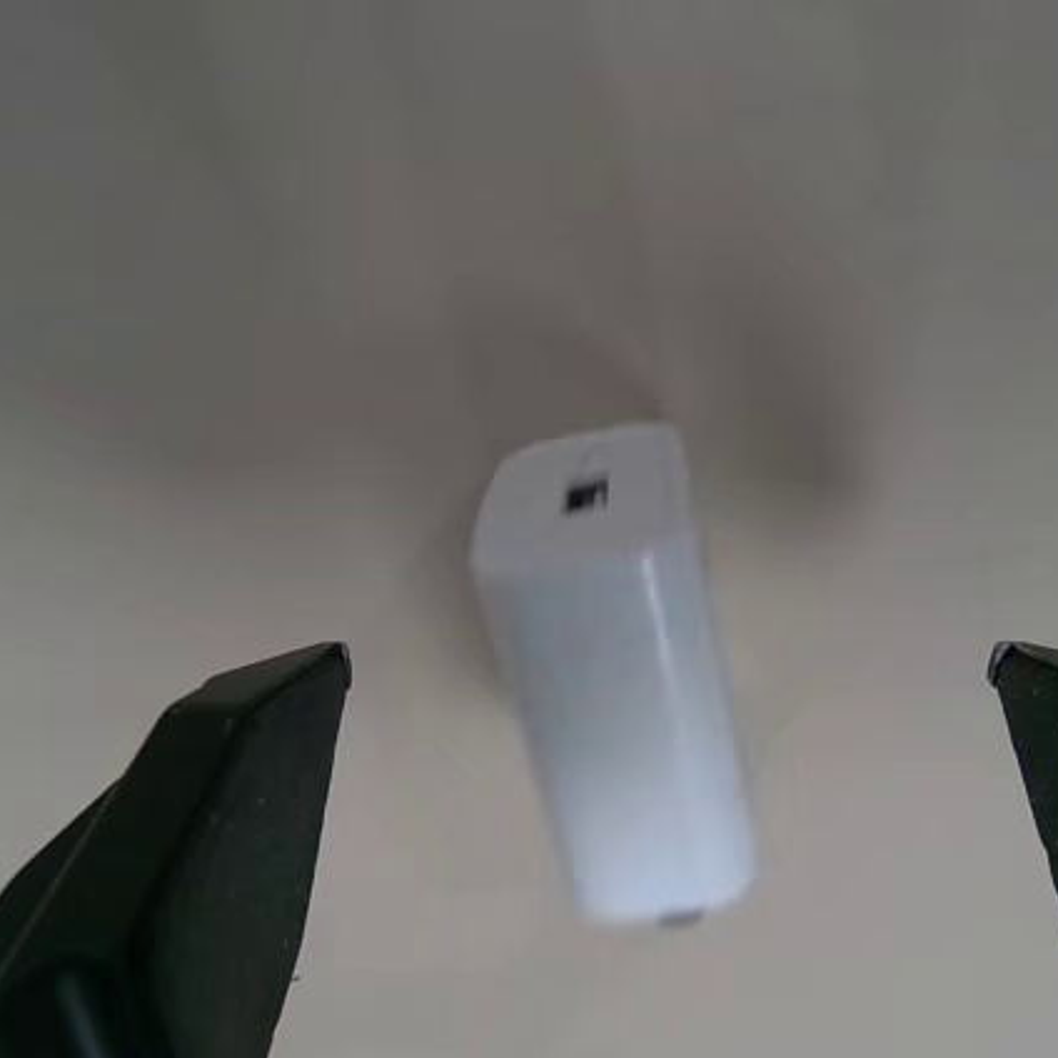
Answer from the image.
Seen from the camera, the small white boxy charger lies at a depth of 4.0 inches.
The physical width of the small white boxy charger comes out to 0.9 inches.
The true length of the small white boxy charger, not its pixel size, is 2.4 inches.
